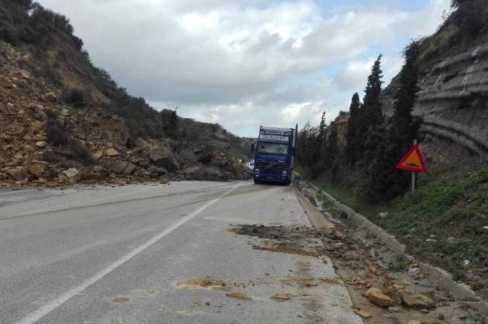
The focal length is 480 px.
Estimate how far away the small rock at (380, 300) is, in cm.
614.1
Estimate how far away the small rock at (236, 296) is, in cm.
593.4
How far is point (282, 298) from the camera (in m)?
5.996
